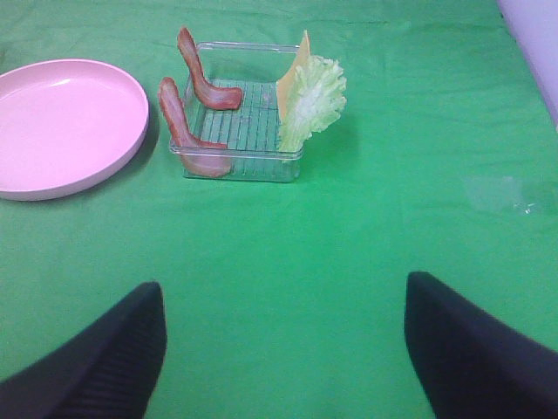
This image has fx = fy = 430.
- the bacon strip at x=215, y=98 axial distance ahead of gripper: 0.440 metres
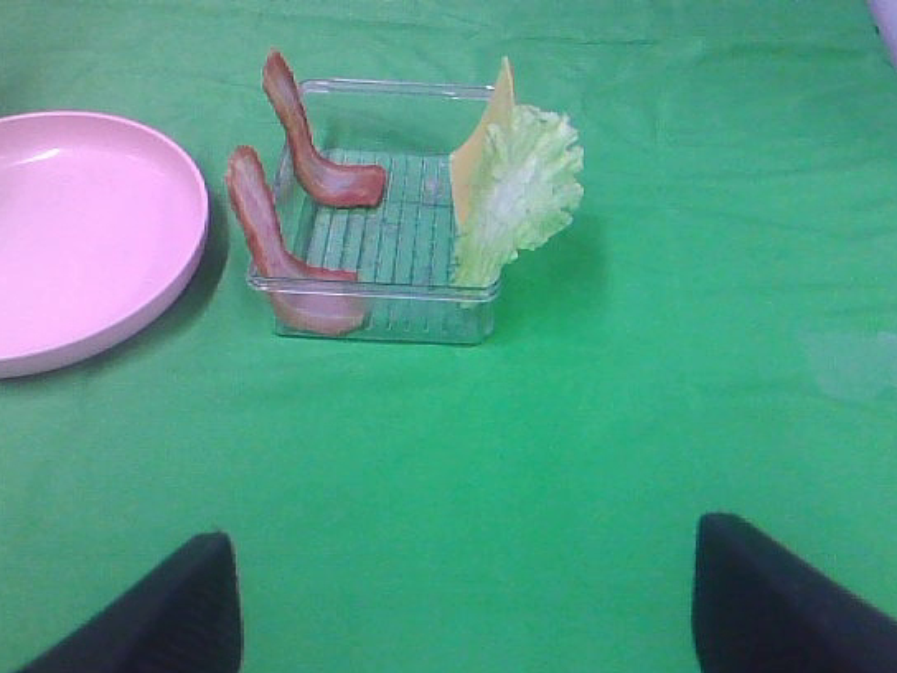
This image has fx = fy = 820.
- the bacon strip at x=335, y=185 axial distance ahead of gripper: 0.440 metres
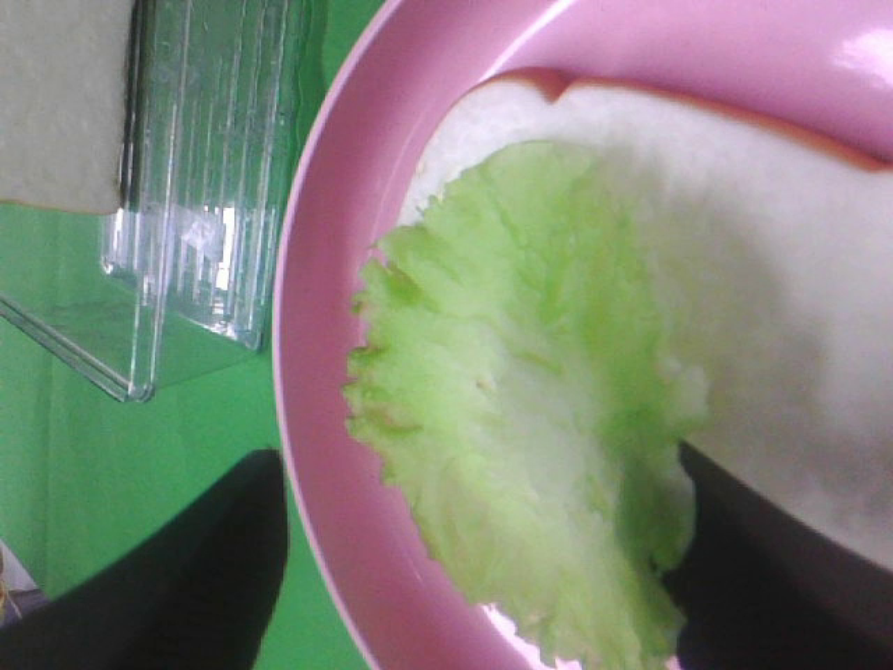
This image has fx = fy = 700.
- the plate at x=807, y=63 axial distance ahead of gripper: 0.035 metres
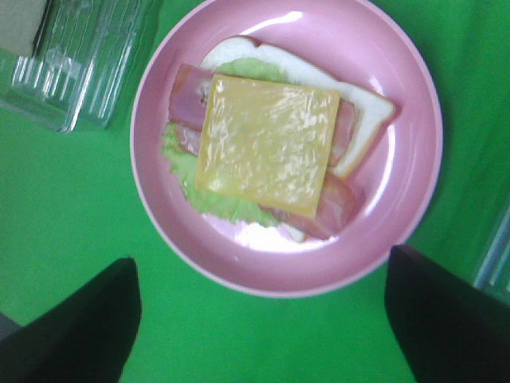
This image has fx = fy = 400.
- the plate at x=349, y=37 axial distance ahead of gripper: 0.167 metres
